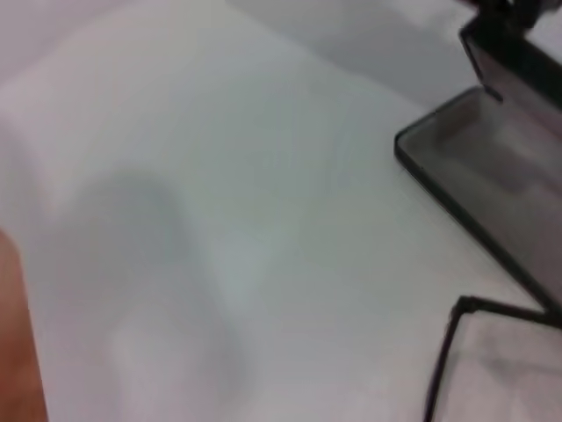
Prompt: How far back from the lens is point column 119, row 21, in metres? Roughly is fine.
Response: It's roughly 0.37 metres from the lens.

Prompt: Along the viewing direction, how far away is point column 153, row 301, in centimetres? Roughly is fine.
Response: Approximately 27 centimetres.

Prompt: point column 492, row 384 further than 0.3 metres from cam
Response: no

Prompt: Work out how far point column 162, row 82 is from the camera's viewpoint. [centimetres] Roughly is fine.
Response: 34 centimetres.

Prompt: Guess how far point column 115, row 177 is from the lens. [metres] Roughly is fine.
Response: Roughly 0.31 metres.

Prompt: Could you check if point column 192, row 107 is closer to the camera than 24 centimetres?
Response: no

